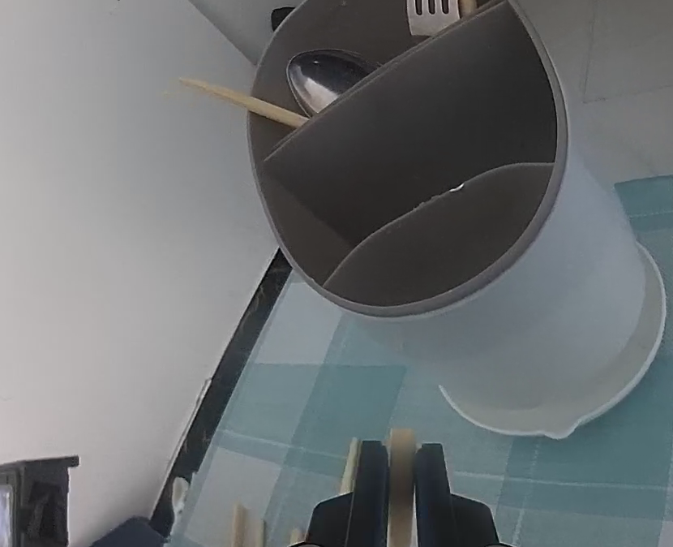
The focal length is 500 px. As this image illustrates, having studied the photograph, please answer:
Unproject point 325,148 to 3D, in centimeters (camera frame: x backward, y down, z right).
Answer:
(-17.6, -4.5, -0.5)

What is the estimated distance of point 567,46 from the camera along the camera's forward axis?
3.797 feet

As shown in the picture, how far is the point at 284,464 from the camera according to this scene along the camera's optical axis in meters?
0.285

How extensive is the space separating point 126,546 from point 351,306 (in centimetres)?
97.9

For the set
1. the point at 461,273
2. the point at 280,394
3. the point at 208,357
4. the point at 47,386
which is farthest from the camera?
the point at 208,357

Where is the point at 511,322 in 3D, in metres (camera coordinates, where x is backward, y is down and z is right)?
(-0.136, 0.014, 0.050)

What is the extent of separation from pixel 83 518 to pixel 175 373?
15.66 inches

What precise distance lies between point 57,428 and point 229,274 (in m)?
0.549

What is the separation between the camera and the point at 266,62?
0.614ft

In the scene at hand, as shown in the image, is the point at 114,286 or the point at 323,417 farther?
the point at 114,286

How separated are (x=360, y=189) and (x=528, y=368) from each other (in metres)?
0.088

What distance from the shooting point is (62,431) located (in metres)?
0.889

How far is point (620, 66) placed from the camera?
960 mm

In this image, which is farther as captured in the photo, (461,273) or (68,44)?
(68,44)

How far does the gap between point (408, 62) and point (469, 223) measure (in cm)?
5.8

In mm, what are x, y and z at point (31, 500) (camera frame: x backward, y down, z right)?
(-172, 93, -139)

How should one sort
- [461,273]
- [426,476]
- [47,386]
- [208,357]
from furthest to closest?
[208,357] > [47,386] > [461,273] > [426,476]

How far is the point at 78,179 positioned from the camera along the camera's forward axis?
37.78 inches

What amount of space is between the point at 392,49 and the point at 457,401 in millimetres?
150

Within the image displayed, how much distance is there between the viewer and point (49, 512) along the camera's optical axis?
6.97 inches

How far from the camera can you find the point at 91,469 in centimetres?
91.8

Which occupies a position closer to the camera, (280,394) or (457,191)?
(457,191)

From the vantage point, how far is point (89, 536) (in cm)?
88.4
